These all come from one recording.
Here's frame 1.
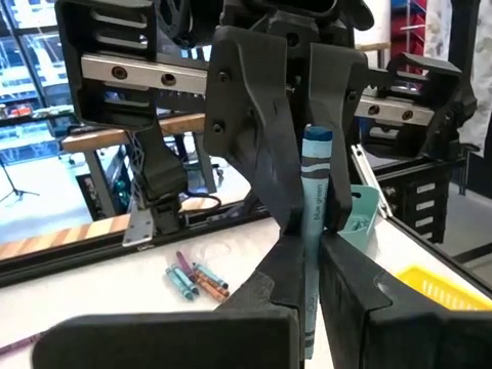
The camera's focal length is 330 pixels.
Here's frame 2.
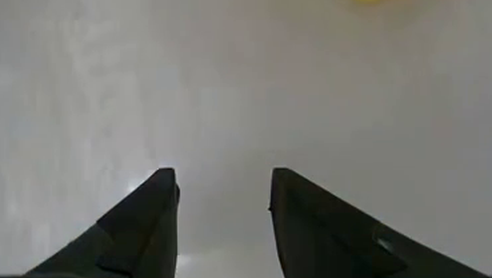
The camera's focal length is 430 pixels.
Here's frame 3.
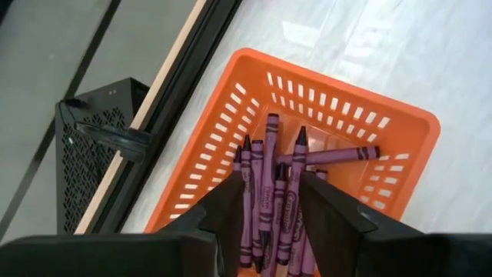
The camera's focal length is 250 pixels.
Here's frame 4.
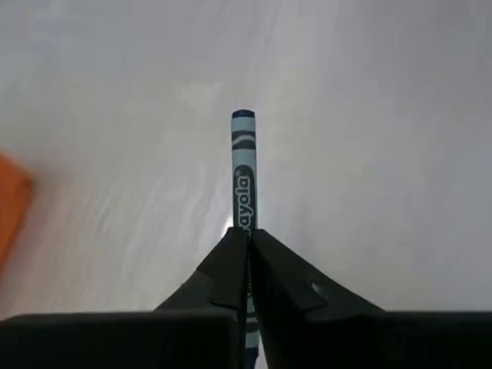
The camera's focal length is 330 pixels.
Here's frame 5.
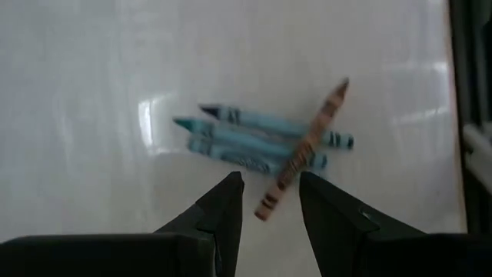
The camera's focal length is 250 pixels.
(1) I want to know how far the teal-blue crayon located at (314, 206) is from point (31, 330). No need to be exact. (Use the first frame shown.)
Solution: 51 cm.
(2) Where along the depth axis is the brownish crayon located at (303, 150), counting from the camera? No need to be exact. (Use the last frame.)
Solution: 12 cm.
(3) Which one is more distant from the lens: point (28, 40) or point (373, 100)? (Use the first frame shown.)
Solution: Point (28, 40).
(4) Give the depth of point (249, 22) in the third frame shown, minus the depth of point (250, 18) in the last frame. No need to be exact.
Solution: 9 cm.
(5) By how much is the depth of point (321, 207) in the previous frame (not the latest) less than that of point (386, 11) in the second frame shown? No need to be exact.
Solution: 3 cm.
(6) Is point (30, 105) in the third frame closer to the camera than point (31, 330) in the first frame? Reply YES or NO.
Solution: NO.
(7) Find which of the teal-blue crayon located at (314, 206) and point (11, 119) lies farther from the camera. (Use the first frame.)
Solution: Point (11, 119).
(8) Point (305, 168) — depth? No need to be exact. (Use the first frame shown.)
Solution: 10 cm.
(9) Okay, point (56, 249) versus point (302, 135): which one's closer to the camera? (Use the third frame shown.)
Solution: Point (56, 249).
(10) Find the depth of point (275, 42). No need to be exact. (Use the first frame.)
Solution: 15 cm.
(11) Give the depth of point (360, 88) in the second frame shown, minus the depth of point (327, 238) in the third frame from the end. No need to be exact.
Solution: 14 cm.
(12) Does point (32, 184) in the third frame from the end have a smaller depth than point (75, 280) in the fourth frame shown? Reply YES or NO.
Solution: NO.
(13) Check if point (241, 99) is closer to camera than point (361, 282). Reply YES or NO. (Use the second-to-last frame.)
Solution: NO.
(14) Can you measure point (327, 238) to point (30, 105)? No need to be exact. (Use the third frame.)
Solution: 181 cm.
